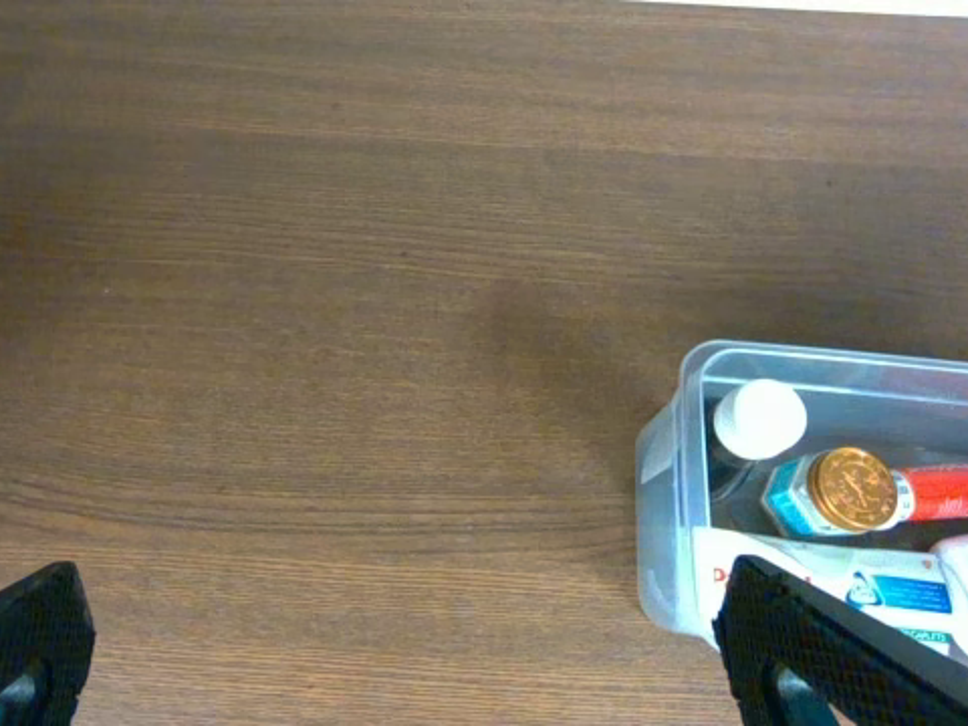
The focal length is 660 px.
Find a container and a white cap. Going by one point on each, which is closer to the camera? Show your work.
Container: at (926, 412), depth ≈ 32.8 cm
White cap: at (761, 414), depth ≈ 26.5 cm
Compare the depths: 26.5 < 32.8
Answer: white cap
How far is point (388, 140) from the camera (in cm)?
45.6
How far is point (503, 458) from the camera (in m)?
0.373
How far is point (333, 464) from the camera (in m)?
0.370
